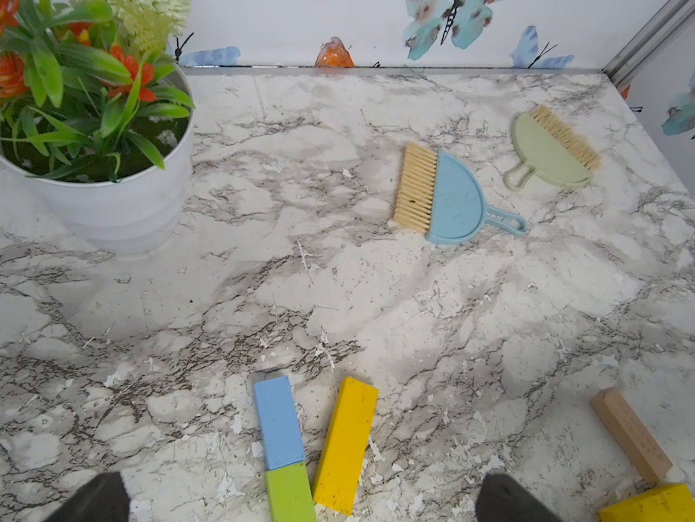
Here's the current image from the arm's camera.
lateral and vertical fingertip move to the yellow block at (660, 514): right 309 mm, down 220 mm
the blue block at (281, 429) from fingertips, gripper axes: left 13 mm, down 132 mm, forward 138 mm
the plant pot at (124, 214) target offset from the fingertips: left 117 mm, up 13 mm, forward 177 mm
